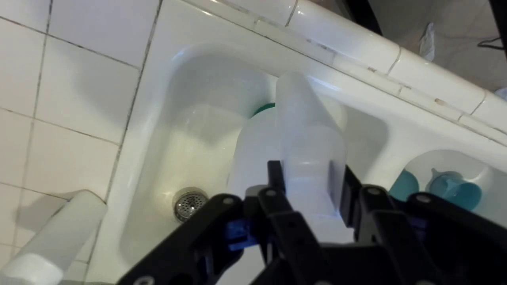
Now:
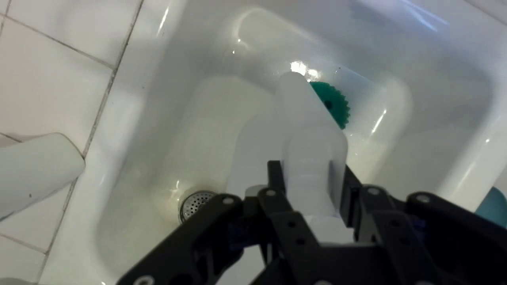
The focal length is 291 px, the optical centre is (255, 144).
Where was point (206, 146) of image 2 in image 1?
[189, 159]
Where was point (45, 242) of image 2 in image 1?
[86, 256]
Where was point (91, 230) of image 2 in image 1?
[117, 246]
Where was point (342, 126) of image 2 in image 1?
hidden
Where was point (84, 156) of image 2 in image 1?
[105, 202]
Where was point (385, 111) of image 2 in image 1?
hidden
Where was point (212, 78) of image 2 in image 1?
[188, 108]
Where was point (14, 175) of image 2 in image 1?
[71, 232]
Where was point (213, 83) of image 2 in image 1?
[190, 111]
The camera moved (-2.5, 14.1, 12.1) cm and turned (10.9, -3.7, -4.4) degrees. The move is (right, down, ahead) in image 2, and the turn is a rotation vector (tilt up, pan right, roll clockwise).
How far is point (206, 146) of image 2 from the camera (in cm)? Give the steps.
Match in image 1: (189, 159)
Lens distortion: small
Without the rotation = (189, 159) rotated by (-10.9, 3.7, 4.4) degrees = (204, 211)
Shift in y = 211 − 146 = 65 px
Pixels from centre = 211 − 144 = 67 px
Depth = (focal length × move down − pixels from centre × move ahead) ÷ shift = (291 × 14.1 − 67 × 12.1) ÷ 65 = (4103.1 − 810.7) ÷ 65 = 3292.4 ÷ 65 = 50.7 cm
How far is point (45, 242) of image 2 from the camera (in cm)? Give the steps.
Match in image 1: (86, 256)
Lens distortion: small
Without the rotation = (86, 256) rotated by (-10.9, 3.7, 4.4) degrees = (86, 306)
Shift in y = 306 − 242 = 64 px
Pixels from centre = 306 − 144 = 162 px
Depth = (focal length × move down − pixels from centre × move ahead) ÷ shift = (291 × 14.1 − 162 × 12.1) ÷ 64 = (4103.1 − 1960.2) ÷ 64 = 2142.9 ÷ 64 = 33.5 cm
